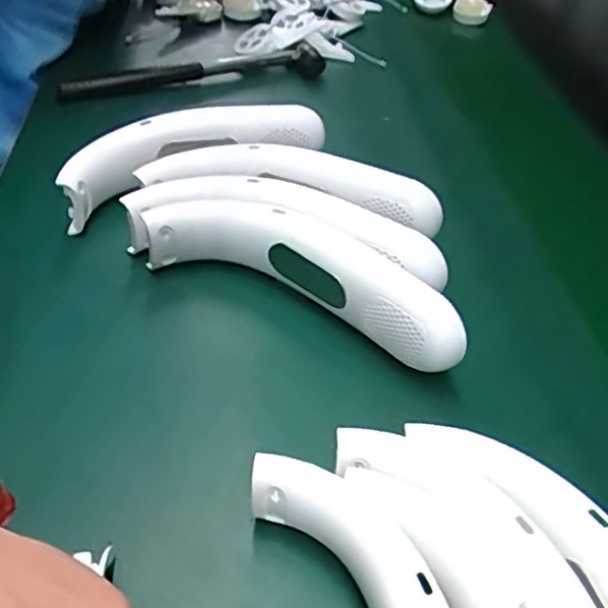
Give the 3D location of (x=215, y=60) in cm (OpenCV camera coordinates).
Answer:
(-8.9, -24.4, 63.9)

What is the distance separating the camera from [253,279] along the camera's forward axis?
409 millimetres

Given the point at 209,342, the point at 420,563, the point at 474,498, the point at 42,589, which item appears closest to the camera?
the point at 42,589

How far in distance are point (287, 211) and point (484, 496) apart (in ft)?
0.659

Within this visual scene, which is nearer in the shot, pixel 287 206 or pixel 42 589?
pixel 42 589

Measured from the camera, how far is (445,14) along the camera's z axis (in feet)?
2.728

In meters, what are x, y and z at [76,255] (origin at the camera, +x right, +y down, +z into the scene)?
(-0.152, -0.032, 0.426)

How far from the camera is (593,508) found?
25.5cm

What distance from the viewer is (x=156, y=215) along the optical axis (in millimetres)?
393

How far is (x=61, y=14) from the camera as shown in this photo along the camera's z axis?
1.936 ft

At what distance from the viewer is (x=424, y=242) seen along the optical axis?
0.365m

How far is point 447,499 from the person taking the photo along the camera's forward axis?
0.837 feet

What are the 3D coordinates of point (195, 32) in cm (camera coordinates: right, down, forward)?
(-11.7, -29.4, 69.0)

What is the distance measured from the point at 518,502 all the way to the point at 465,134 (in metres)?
0.404

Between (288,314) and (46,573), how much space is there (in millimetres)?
223

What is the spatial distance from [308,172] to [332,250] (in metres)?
0.079

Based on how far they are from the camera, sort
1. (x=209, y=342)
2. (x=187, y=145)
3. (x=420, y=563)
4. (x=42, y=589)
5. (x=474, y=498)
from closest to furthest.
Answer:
1. (x=42, y=589)
2. (x=420, y=563)
3. (x=474, y=498)
4. (x=209, y=342)
5. (x=187, y=145)

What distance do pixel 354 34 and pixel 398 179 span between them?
0.382 meters

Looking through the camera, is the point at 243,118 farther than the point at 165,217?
Yes

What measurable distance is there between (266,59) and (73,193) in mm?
294

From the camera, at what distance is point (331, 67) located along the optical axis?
26.34 inches

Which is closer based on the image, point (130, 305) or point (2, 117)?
point (130, 305)

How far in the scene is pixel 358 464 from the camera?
26.8 centimetres
